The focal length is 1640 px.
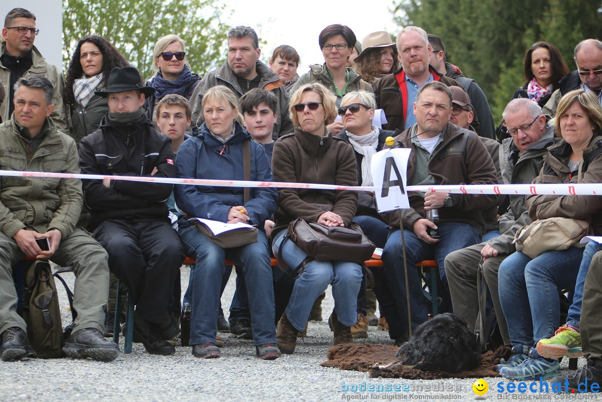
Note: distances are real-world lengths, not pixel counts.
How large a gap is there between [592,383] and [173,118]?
6.62 m

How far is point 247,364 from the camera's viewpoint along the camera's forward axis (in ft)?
38.5

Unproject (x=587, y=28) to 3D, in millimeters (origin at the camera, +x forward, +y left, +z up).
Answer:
(38906, -6817, 4087)

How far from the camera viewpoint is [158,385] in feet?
32.4

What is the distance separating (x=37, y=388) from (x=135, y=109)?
445cm

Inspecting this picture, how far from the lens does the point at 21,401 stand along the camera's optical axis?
8.84 meters

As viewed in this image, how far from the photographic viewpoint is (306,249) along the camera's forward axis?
41.4ft

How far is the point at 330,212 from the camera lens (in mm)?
13289

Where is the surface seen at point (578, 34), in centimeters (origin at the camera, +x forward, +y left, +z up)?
(3775, -641, 382)

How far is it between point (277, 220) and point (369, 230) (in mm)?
988

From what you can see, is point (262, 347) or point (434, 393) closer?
point (434, 393)

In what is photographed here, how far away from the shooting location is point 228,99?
13.8 m

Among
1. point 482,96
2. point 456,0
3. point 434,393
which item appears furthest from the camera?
point 456,0

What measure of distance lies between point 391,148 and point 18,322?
362cm

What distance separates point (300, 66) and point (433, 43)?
7.25 feet

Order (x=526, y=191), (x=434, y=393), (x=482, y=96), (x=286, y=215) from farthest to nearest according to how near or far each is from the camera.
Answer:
(x=482, y=96) > (x=286, y=215) > (x=526, y=191) > (x=434, y=393)

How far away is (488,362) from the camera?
11.3 meters

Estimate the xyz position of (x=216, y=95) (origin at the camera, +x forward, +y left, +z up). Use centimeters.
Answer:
(1371, 71, 88)

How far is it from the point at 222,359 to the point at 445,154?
2.90 metres

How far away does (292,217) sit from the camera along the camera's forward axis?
1354 centimetres

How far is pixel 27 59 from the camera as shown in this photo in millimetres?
15969

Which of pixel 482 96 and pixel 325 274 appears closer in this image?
pixel 325 274

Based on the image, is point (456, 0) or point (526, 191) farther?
point (456, 0)
